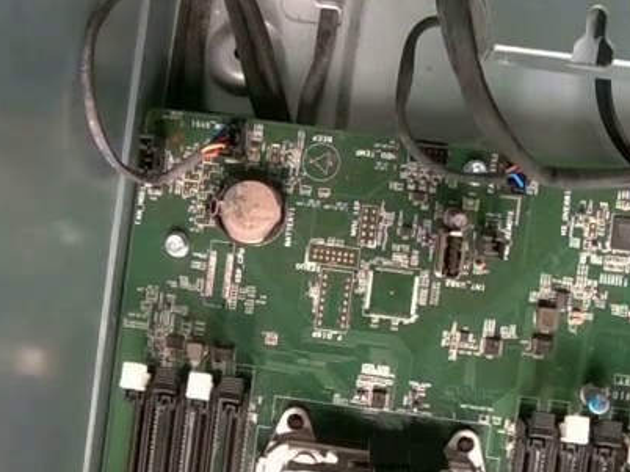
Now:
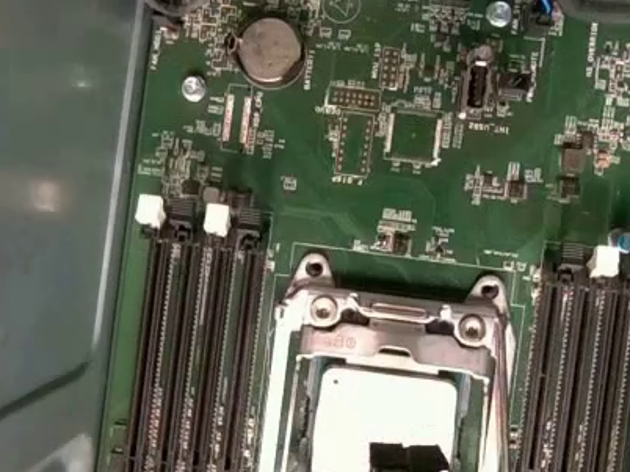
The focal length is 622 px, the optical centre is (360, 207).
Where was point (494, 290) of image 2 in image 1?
[470, 444]
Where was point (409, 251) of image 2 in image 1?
[387, 405]
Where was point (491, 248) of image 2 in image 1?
[467, 402]
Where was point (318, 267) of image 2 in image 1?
[299, 419]
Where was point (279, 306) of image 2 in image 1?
[261, 459]
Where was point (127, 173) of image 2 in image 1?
[113, 328]
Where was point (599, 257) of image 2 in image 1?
[569, 427]
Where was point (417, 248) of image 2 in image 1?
[395, 402]
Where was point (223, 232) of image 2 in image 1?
[205, 398]
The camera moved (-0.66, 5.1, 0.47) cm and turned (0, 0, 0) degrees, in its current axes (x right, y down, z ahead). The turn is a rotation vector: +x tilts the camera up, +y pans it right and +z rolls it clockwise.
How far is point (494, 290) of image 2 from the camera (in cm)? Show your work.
Match in image 1: (470, 444)
Lens distortion: small
With the camera's turn undone = (470, 444) rotated by (0, 0, 0) degrees = (470, 444)
Disparity in y = 444 − 290 = 154 px
Pixels from centre = 444 − 207 = 237 px
Depth = (focal length × move down − pixels from centre × move ahead) / disparity = (622 × 5.1 − 237 × 0.47) / 154 = (3172.2 − 111.39) / 154 = 3060.81 / 154 = 19.9 cm
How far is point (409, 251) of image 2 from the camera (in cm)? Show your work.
Match in image 1: (387, 405)
Lens distortion: small
With the camera's turn undone = (387, 405) rotated by (0, 0, 0) degrees = (387, 405)
Disparity in y = 405 − 251 = 154 px
Pixels from centre = 405 − 207 = 198 px
Depth = (focal length × move down − pixels from centre × move ahead) / disparity = (622 × 5.1 − 198 × 0.47) / 154 = (3172.2 − 93.06) / 154 = 3079.14 / 154 = 20.0 cm
